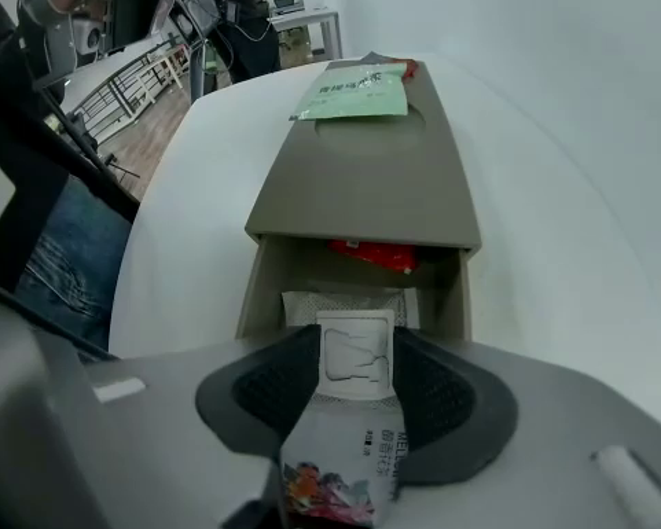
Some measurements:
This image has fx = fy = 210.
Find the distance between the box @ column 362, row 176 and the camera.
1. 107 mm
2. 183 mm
1.
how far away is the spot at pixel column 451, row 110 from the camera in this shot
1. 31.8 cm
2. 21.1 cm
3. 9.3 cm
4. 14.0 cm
2.
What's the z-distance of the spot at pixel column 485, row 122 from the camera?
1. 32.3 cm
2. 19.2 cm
2.
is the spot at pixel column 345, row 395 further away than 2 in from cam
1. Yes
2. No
1.
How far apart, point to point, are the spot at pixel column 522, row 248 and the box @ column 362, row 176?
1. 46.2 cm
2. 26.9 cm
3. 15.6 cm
3.
